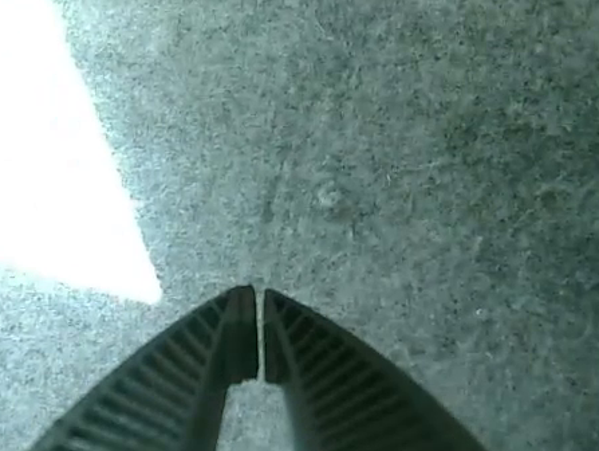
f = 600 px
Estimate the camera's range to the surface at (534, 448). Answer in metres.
0.265 m
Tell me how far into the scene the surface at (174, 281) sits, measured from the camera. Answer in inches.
10.8 in
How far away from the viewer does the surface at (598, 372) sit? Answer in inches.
10.3 in
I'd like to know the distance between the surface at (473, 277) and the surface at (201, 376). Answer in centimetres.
18.6 cm
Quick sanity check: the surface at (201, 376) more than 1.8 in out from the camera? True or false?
True
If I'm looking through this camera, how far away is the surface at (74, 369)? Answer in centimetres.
27.7 cm
